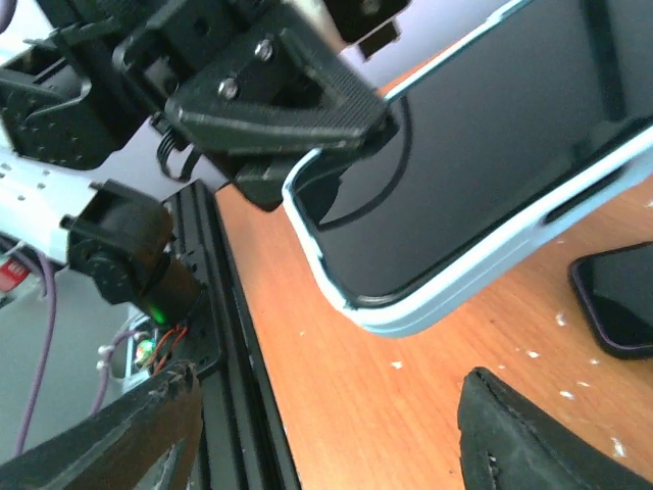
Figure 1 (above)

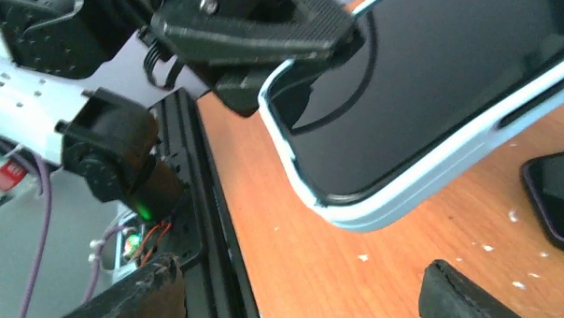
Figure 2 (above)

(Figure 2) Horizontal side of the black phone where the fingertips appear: left
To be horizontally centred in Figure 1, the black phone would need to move left.
